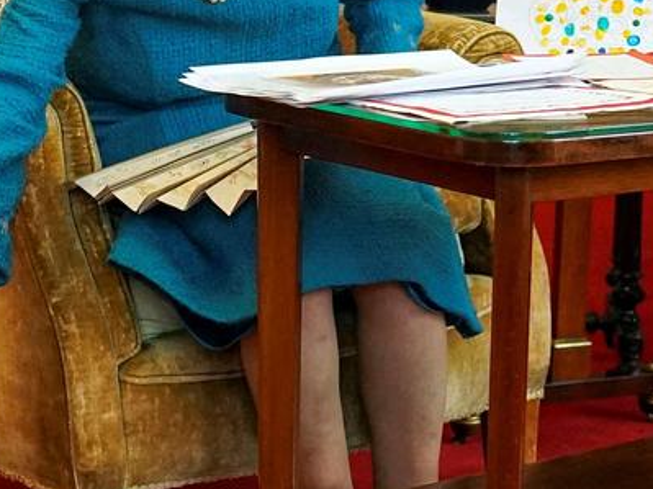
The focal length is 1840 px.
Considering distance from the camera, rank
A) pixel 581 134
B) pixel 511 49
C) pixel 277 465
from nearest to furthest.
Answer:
pixel 581 134, pixel 277 465, pixel 511 49

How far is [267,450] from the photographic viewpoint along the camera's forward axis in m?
1.97

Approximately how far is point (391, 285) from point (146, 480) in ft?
1.21

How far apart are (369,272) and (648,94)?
42cm

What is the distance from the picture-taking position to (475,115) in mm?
1638

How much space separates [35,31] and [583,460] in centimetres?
80

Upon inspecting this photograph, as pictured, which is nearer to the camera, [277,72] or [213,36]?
[277,72]

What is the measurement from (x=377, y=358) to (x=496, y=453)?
1.73 feet

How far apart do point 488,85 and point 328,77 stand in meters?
0.16

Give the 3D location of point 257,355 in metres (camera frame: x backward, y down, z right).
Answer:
(-2.04, 0.12, -0.08)

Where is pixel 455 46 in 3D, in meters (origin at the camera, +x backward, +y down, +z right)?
(-2.50, -0.27, 0.18)

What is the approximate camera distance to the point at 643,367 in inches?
133

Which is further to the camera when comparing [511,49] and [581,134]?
[511,49]

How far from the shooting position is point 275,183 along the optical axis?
190 centimetres

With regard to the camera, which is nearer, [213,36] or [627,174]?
[627,174]

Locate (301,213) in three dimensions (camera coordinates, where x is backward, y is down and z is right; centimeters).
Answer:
(-206, -3, -3)

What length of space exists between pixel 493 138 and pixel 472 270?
91 cm

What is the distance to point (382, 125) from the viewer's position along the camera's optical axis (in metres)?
1.67

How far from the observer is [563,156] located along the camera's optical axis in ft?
5.14

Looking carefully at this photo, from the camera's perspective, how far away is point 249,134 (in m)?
2.21

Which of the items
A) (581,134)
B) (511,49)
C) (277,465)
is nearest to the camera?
(581,134)

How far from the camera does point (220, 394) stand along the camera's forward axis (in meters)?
2.17

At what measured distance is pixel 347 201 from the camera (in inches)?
83.4
